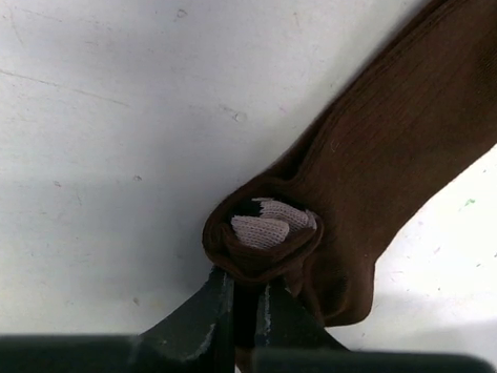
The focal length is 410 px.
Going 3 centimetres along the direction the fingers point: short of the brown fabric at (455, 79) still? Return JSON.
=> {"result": true}
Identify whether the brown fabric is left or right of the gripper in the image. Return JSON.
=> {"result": "right"}
